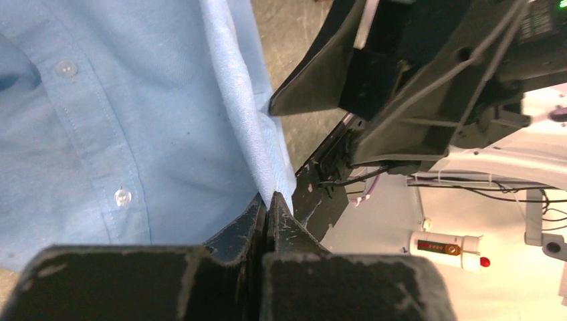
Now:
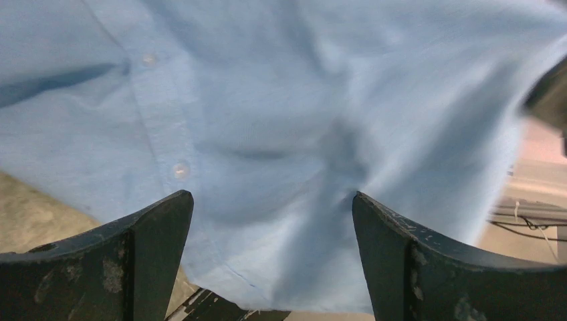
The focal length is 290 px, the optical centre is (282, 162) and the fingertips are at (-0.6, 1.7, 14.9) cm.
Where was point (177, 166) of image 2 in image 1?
[119, 193]
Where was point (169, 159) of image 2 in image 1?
[109, 183]
